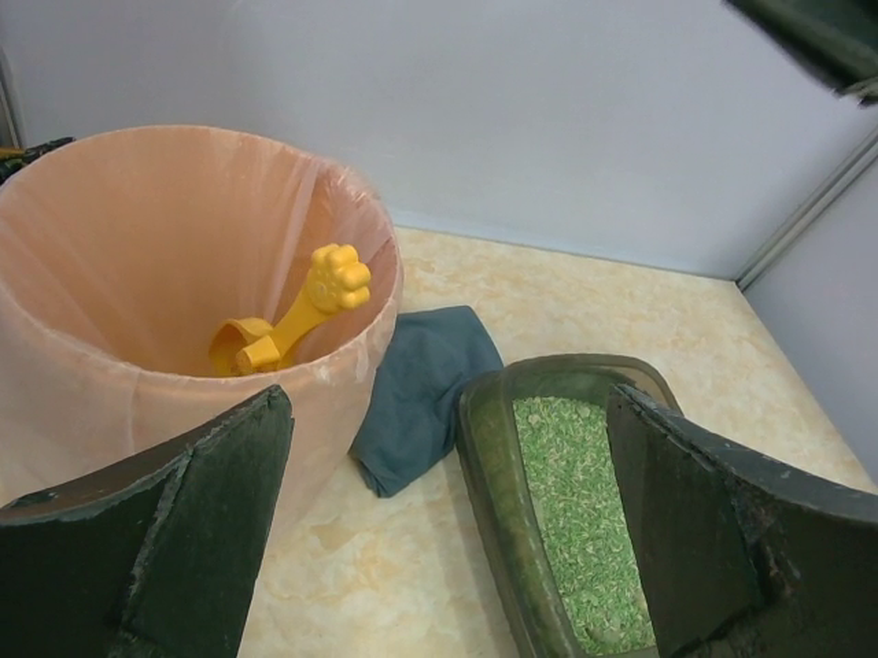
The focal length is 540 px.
### how far from the scoop are the gripper tips right now
[millimetres]
The scoop is 276 mm away.

